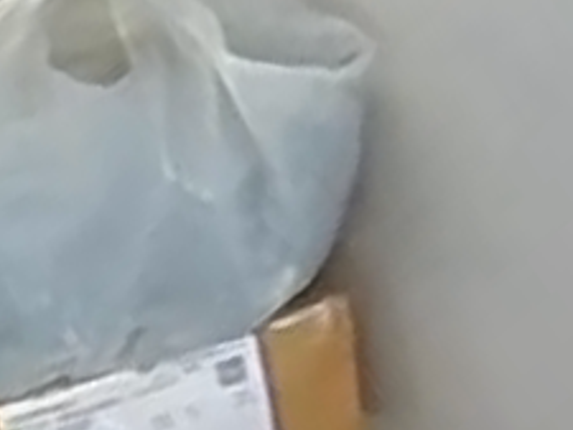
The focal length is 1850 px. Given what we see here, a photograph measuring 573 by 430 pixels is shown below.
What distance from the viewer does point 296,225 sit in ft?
4.266

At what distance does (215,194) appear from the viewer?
49.71 inches

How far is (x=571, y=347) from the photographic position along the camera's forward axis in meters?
1.222

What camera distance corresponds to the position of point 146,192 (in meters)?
1.238

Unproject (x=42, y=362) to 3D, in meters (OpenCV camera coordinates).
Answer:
(-0.169, 0.102, 1.268)

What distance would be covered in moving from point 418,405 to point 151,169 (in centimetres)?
30.9

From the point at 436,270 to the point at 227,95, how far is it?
0.642 ft

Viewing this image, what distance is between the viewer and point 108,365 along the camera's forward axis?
4.221 feet

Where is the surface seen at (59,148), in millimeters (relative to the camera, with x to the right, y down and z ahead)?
(-152, -45, 1235)

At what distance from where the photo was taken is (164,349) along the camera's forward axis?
1.302 meters

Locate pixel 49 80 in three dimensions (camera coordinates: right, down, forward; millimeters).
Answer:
(-161, -92, 1250)

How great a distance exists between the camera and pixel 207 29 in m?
1.288

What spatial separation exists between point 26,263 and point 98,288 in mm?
53

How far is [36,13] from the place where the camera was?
1.340 m

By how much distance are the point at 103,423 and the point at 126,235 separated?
17.9 centimetres

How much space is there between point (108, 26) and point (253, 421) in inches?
12.49

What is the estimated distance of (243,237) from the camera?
4.206 feet
